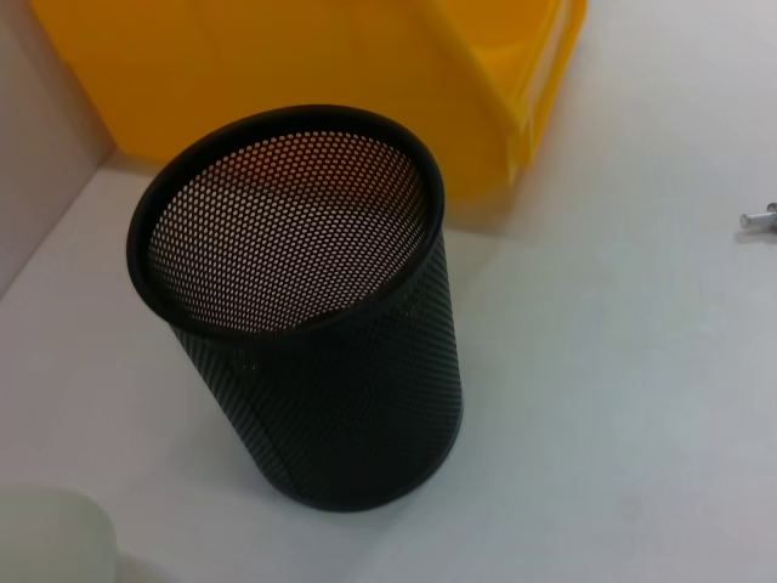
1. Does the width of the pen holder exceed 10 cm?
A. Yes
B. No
B.
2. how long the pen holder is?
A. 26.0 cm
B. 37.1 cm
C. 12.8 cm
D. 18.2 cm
C.
